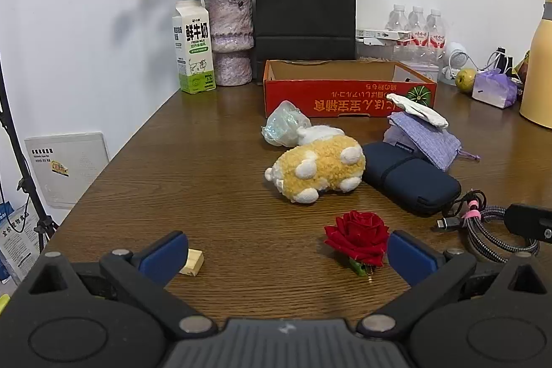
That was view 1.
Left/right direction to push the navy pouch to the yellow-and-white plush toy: left.
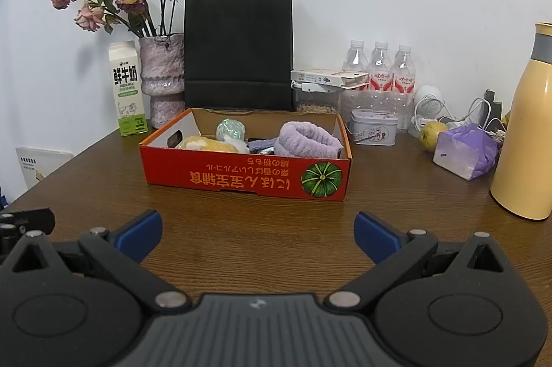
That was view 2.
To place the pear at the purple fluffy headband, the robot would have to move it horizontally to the left in the image.
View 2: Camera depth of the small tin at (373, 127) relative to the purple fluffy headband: farther.
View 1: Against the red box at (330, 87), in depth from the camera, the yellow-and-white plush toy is closer.
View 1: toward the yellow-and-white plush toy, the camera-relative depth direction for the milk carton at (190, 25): closer
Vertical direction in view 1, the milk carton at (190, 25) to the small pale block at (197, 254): down.
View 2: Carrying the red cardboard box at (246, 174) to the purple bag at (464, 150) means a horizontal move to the right in the frame.
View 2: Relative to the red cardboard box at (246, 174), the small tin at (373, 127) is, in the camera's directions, 0.271 meters right, 0.081 meters up and 0.186 meters forward.
